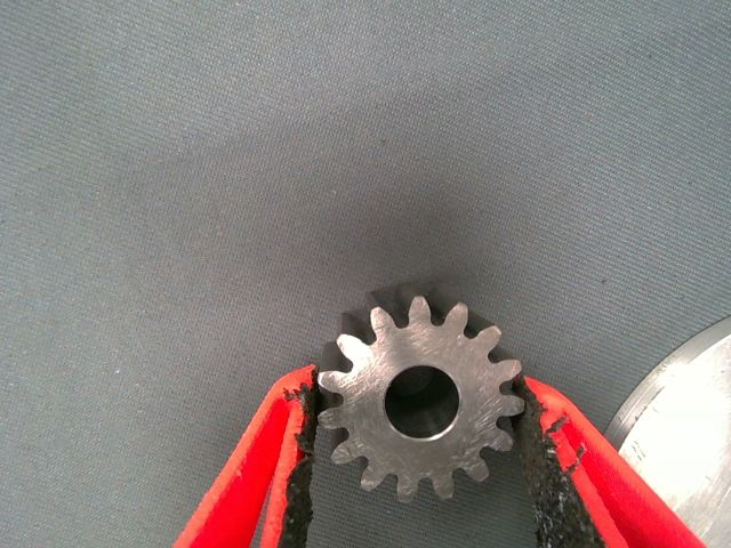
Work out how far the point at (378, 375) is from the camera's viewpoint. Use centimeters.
The camera is 8.5 centimeters from the point at (378, 375).
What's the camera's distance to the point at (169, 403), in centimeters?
Around 11.2 centimeters.
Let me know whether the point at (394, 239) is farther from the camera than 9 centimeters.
yep
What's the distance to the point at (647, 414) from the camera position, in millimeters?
113 millimeters from the camera.
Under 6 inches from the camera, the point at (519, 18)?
yep
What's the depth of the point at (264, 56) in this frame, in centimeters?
Around 10.4 centimeters.
